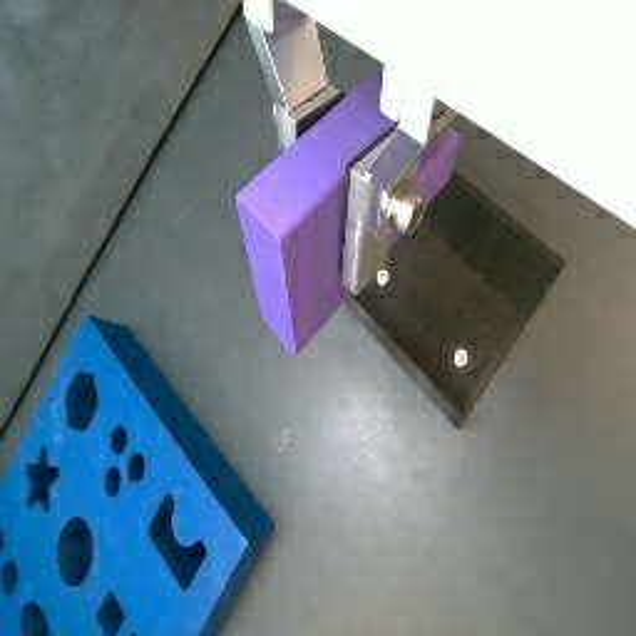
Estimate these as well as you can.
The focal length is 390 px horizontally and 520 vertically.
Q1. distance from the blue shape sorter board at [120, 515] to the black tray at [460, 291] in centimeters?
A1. 30.8 cm

